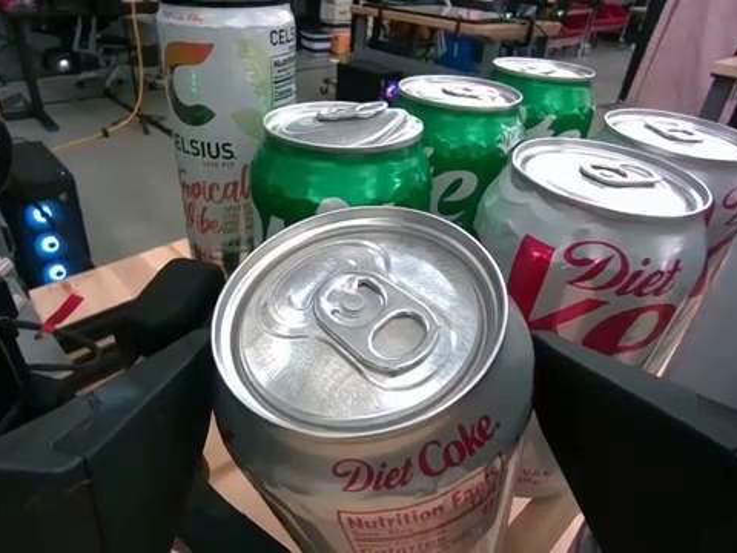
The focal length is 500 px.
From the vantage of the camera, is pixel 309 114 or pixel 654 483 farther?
pixel 309 114

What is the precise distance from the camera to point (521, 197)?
14.3 centimetres

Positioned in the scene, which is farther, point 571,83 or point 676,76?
point 676,76

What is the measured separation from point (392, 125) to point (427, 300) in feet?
0.27

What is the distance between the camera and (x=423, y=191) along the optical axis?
0.17 meters

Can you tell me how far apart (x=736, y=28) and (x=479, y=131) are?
4.45 meters

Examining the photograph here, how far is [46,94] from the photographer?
348.5cm

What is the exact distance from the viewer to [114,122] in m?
3.33

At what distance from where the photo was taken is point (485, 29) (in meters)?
2.78

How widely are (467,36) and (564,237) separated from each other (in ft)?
11.12

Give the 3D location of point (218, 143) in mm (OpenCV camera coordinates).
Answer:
(-62, -55, 203)

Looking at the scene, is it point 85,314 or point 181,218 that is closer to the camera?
point 85,314

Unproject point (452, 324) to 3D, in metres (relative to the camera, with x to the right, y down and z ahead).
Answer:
(0.015, 0.009, 0.094)

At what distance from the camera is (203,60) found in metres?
0.19

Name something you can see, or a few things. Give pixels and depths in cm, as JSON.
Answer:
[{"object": "silver Diet Coke can", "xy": [370, 383], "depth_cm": 8.7}]

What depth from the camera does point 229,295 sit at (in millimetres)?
101

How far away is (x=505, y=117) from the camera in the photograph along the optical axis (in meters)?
0.21

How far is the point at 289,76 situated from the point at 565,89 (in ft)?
0.48
